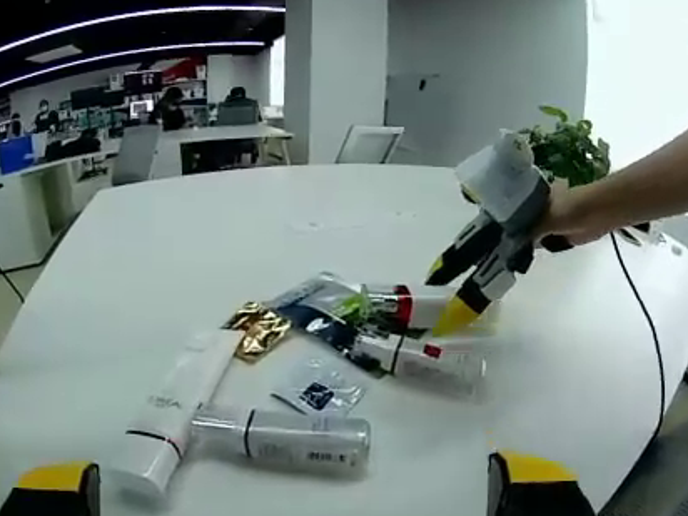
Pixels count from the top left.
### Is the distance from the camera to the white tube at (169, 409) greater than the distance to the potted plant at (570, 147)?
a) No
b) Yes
a) No

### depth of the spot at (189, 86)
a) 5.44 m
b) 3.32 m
a) 5.44 m

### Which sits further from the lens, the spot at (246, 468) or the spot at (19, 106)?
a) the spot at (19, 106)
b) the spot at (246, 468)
a) the spot at (19, 106)

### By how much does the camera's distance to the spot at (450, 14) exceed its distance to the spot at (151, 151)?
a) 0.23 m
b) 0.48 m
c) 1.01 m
c) 1.01 m

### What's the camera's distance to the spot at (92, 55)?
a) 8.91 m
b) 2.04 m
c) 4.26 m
c) 4.26 m

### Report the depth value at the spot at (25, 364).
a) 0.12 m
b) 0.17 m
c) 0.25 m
c) 0.25 m

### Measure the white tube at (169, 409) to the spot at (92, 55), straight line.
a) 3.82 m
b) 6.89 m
b) 6.89 m

